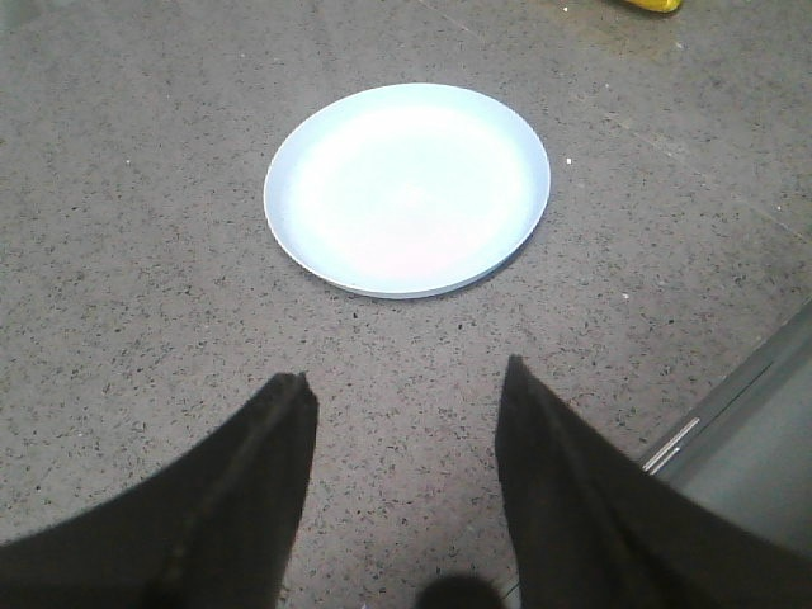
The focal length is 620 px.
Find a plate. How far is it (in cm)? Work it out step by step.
Pixel: (407, 189)
Opposite edges: (264, 190), (548, 190)
Span in pixels = 548 − 264 = 284 px
Actual span ≈ 18.0 cm
Distance from the camera = focal length × actual span / span in pixels = 620 × 18.0 / 284 = 39.3 cm
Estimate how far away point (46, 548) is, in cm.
6.5
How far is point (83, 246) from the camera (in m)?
0.41
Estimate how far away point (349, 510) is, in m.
0.30
